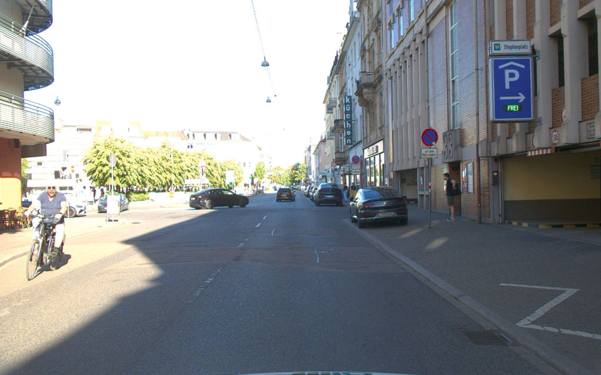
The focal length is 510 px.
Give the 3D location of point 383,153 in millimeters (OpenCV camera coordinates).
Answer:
(5603, -2139, 36369)

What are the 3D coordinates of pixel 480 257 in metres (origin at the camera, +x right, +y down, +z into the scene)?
(3.54, 1.42, 10.27)

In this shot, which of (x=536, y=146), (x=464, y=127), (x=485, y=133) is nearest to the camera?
(x=536, y=146)

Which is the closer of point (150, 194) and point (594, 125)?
point (594, 125)

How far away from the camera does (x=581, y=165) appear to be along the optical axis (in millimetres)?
17149

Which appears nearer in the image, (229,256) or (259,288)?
(259,288)

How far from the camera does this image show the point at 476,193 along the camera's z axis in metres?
18.1

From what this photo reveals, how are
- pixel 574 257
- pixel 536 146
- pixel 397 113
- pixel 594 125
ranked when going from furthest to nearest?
1. pixel 397 113
2. pixel 536 146
3. pixel 594 125
4. pixel 574 257

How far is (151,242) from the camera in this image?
15.2 m

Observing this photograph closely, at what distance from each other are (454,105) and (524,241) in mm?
9798

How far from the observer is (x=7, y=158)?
2191 cm

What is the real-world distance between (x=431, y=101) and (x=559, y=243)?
13119mm

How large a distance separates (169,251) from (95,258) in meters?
1.75

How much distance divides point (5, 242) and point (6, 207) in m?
6.79

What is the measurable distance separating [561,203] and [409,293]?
11.9 meters

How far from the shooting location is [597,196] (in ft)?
56.3

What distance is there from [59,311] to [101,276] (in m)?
2.92

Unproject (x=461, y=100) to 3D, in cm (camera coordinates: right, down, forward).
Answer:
(598, -308, 1937)

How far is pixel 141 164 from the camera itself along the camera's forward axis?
65767 millimetres

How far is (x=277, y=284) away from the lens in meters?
8.06

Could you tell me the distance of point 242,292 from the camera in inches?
289

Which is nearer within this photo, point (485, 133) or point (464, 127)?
point (485, 133)

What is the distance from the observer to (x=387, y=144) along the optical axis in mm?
34306
